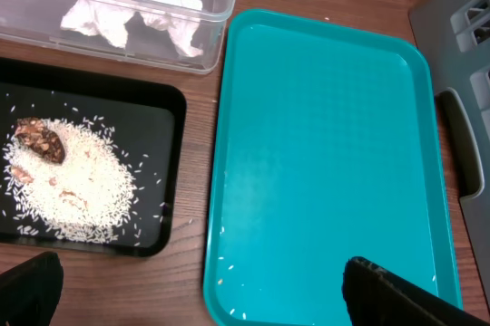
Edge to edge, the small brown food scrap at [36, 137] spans 2.6 cm.
